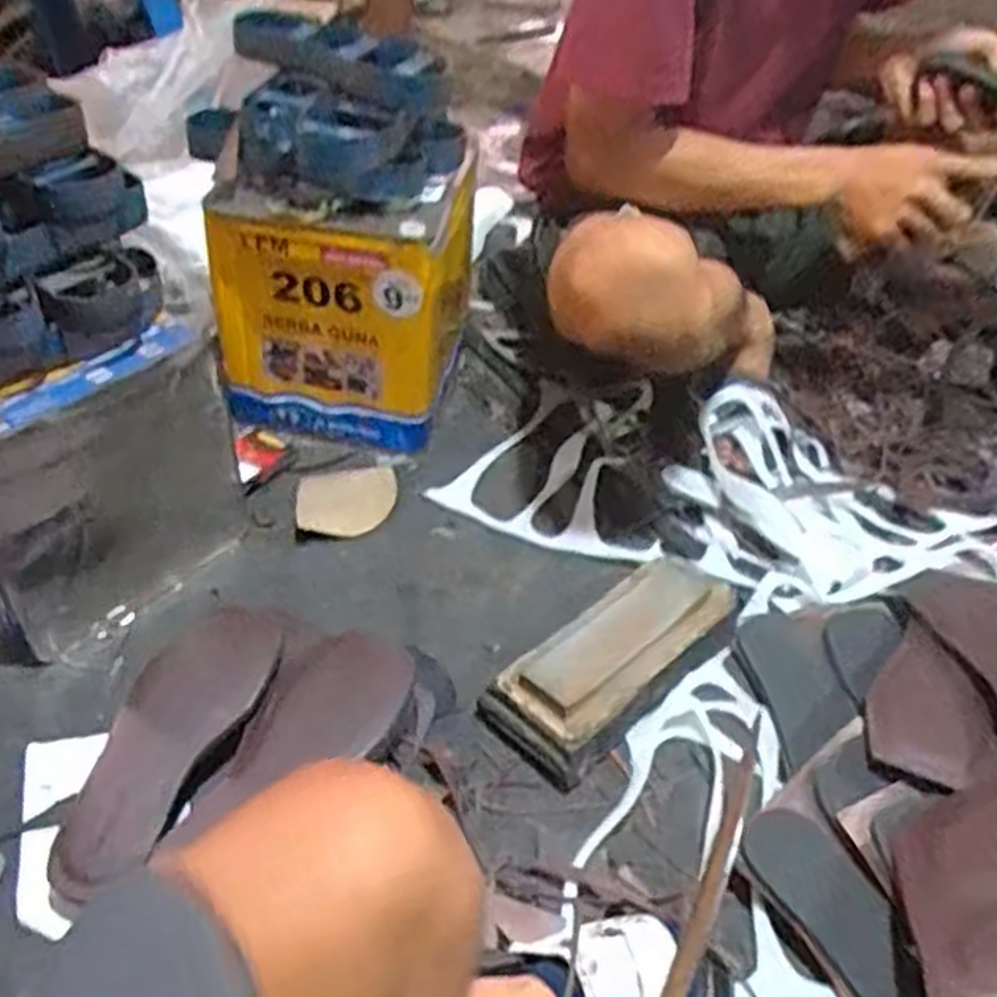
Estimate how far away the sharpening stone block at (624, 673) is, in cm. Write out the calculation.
Endpoints: (518, 754), (709, 574)
Physical size ~ 22.6 cm
Size in pixels = sqrt((709 - 518)**2 + (754 - 574)**2) = 262 px
Focal length ~ 940 px
Depth = focal length * physical size / size in pixels = 940 * 22.6 / 262 = 81.1 cm
